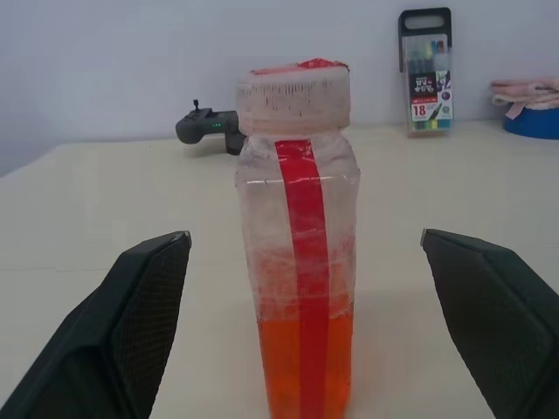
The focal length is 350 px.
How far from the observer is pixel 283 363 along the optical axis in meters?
0.139

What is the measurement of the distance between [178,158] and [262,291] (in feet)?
1.441

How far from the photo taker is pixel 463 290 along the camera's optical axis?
0.081 m

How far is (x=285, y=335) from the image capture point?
0.133 metres

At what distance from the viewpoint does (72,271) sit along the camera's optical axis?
0.285 metres

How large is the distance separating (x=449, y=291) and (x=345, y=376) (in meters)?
0.084

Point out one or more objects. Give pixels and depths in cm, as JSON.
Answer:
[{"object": "drink", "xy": [308, 363], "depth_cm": 13.8}]

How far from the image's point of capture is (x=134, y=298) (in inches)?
2.57

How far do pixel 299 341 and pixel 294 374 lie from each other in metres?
0.018

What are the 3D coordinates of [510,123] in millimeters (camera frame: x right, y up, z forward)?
(361, 137, 533)

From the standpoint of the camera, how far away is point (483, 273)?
73mm

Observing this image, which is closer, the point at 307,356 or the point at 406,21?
the point at 307,356

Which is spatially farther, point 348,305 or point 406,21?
point 406,21

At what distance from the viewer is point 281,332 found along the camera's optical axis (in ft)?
0.434

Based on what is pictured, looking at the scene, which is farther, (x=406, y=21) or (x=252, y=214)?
(x=406, y=21)

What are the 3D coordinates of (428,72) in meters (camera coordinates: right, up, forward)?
(0.227, 0.213, 0.522)

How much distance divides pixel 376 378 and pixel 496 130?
52.2 cm

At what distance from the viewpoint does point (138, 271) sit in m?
0.070
